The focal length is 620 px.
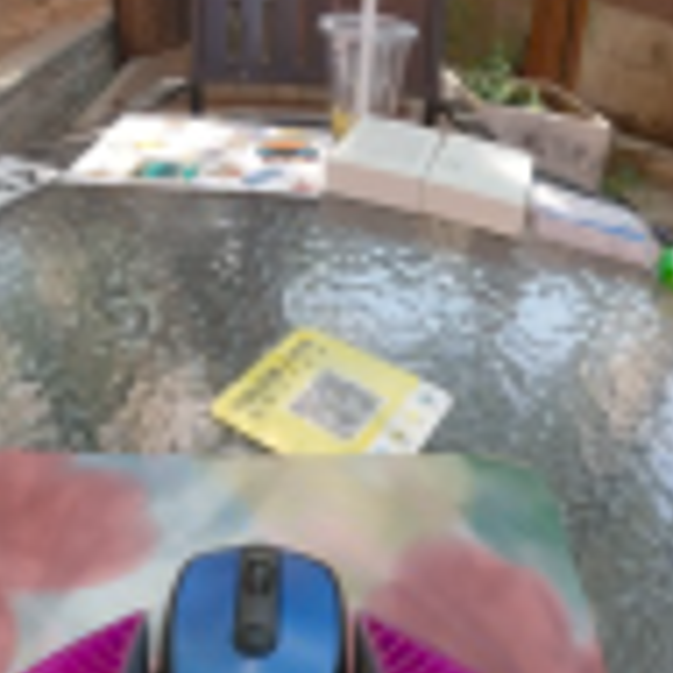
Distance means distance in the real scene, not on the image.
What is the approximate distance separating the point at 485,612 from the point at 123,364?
204 mm

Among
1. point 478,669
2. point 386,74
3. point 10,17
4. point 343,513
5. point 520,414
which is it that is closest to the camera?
point 478,669

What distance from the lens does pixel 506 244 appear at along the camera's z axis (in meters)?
0.429

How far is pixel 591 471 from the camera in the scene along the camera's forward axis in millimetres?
272

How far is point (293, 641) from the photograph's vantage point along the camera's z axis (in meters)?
0.155

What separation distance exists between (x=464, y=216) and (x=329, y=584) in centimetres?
32.9

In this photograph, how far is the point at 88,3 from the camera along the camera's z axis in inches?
103.66

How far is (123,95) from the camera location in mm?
2158

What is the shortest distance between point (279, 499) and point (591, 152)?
169.3cm

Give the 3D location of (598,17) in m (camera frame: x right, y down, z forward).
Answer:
(1.451, -1.713, 2.763)

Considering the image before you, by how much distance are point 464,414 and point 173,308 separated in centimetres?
16.7

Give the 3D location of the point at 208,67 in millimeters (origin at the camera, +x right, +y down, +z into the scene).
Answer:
(-227, -522, 1094)

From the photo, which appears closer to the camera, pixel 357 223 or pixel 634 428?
pixel 634 428

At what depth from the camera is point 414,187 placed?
0.446 meters

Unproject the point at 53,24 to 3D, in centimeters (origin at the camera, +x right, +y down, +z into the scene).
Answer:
(-139.1, -166.8, 268.1)

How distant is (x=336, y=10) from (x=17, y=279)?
940mm

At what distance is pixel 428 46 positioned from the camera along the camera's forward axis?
41.64 inches

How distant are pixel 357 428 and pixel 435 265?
0.157 metres

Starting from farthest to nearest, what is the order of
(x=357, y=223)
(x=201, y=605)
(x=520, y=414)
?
(x=357, y=223)
(x=520, y=414)
(x=201, y=605)

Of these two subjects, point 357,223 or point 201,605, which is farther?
point 357,223

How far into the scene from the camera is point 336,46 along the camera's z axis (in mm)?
508

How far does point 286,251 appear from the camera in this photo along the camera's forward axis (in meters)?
0.393

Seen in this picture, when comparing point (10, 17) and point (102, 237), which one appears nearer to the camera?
point (102, 237)
